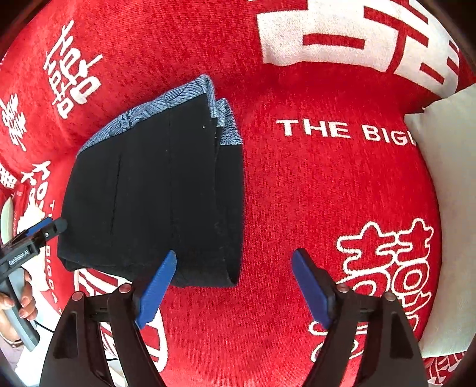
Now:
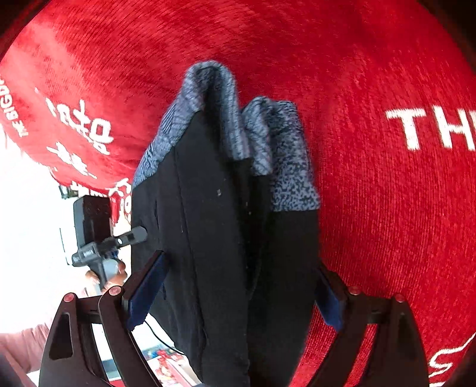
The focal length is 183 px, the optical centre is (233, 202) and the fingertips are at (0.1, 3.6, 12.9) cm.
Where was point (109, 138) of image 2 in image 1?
[84, 100]
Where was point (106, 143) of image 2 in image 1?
[77, 103]
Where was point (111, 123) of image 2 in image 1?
[101, 84]
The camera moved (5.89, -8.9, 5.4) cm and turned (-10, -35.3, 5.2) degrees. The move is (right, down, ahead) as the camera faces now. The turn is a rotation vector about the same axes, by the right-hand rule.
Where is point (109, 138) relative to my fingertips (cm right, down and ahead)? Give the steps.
Same point in image 1: (84, 100)
Lens distortion: too large to triangulate
Depth ≈ 19.9 cm
Right of the camera ≈ -17.3 cm
Down from the camera ≈ -8.9 cm
From the fingertips = (right, down, depth) − fingertips = (-17.3, -8.9, 19.9) − (0.1, 3.6, 12.9) = (-17.4, -12.5, 7.0) cm
Between the fingers? no
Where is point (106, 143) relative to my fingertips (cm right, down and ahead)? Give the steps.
Same point in image 1: (77, 103)
Lens distortion: too large to triangulate
Depth ≈ 21.5 cm
Right of the camera ≈ -19.3 cm
Down from the camera ≈ -8.9 cm
From the fingertips = (right, down, depth) − fingertips = (-19.3, -8.9, 21.5) − (0.1, 3.6, 12.9) = (-19.4, -12.5, 8.6) cm
Between the fingers? no
